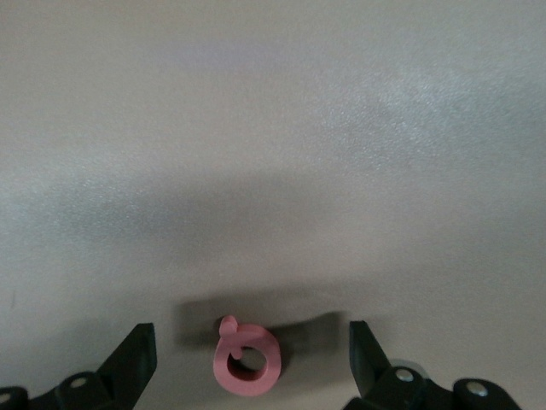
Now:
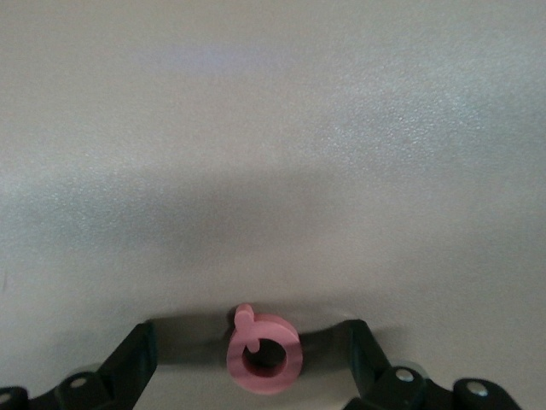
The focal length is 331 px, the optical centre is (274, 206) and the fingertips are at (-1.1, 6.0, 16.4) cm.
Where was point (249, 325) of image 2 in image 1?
[232, 335]
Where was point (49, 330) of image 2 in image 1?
[55, 323]
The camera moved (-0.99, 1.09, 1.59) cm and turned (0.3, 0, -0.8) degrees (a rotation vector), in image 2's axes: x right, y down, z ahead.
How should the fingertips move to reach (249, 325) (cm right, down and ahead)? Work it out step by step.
Match in image 1: (232, 335)
Lens distortion: small
Corrected for the turn = (232, 335) rotated by (-0.3, 0, 0.8) degrees = (230, 336)
Parallax in x = 230 - 249 = -19 px
Pixels from centre = 230 - 274 = -44 px
Depth = (focal length * move right - pixels from centre * move ahead) / parallax = (331 * (-0.99) - (-44) * 1.59) / (-19) = (-327.69 - (-69.96)) / (-19) = -257.73 / (-19) = 13.6 cm
Right of the camera = (x - centre x) * depth / focal length = (249 - 274) * 13.6 / 331 = -1.0 cm
Down from the camera = (y - centre y) * depth / focal length = (325 - 206) * 13.6 / 331 = 4.9 cm
Offset = (right, down, depth) - fingertips = (-1.0, 4.9, 13.6) - (-1.1, 6.0, 16.4) = (0.1, -1.1, -2.8) cm
Would the fingertips close on that exact spot? maybe
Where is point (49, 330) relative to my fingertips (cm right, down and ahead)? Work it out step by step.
Match in image 1: (55, 323)
Lens distortion: small
Corrected for the turn = (55, 323) rotated by (-0.3, 0, 0.8) degrees = (53, 322)
Parallax in y = 322 - 330 = -8 px, too small to triangulate
Depth by eye ~ 14.8 cm
Right of the camera ~ -10.2 cm
Down from the camera ~ 5.6 cm
Offset = (right, down, depth) - fingertips = (-10.2, 5.6, 14.8) - (-1.1, 6.0, 16.4) = (-9.1, -0.4, -1.6) cm
Would the fingertips close on that exact spot? no
